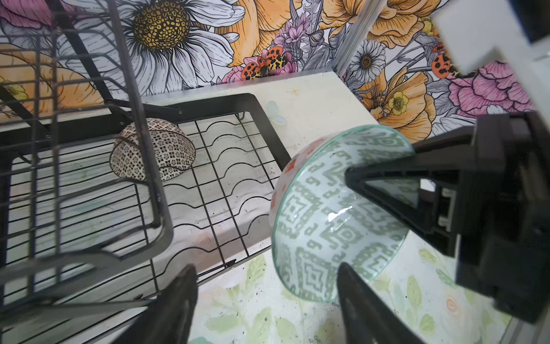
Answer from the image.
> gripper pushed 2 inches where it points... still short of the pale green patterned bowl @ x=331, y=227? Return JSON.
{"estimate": true}
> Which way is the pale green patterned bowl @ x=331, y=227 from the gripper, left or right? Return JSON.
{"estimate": "right"}
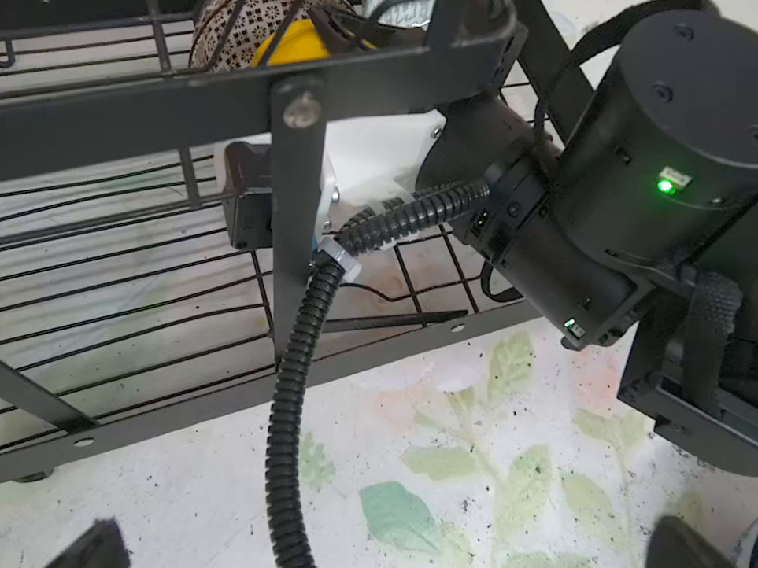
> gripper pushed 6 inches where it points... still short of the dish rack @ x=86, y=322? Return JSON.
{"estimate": true}
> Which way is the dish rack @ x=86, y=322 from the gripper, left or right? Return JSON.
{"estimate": "left"}
